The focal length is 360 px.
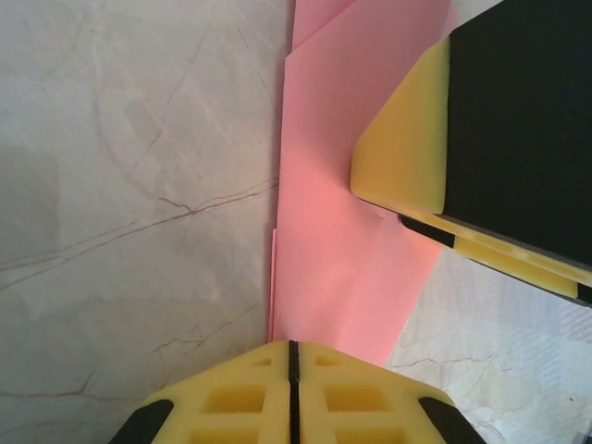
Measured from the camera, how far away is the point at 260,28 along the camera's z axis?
0.089 meters

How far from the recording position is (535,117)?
6.3 centimetres

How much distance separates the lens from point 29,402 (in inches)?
2.38

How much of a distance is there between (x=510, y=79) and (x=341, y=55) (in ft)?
0.182

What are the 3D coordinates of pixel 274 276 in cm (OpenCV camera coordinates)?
(-0.4, 1.4, 9.4)

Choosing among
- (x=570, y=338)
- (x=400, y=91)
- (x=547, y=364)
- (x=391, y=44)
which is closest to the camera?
(x=400, y=91)

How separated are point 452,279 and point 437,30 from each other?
0.344ft

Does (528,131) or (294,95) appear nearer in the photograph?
(528,131)

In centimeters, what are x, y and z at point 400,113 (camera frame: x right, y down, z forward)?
(2.5, -2.5, 8.3)

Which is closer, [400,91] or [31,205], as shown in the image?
[31,205]

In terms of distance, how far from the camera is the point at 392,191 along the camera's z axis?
82 millimetres

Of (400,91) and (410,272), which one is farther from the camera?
(410,272)

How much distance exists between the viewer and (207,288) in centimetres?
8.2

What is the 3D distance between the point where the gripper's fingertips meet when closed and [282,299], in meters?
0.016

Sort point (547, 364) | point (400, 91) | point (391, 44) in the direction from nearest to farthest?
point (400, 91) → point (391, 44) → point (547, 364)

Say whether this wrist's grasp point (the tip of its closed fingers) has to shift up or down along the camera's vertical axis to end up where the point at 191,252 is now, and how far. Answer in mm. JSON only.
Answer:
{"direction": "up", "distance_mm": 29}

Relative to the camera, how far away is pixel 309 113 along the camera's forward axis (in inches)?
3.98

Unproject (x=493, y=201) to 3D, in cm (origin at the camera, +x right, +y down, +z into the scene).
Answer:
(3.7, -0.4, 6.6)

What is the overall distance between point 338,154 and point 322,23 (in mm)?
38

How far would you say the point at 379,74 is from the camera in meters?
0.122

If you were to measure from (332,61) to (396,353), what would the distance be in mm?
103

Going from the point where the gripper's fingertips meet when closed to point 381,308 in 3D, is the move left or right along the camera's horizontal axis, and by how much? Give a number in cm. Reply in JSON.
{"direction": "right", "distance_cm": 3.1}

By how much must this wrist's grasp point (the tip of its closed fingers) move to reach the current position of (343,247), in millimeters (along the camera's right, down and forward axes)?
(15, -28, 19)

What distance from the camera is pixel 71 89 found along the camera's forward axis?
63 mm

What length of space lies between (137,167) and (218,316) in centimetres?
3.8

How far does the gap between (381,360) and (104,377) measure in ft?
0.300

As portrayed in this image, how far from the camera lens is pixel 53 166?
2.44 inches
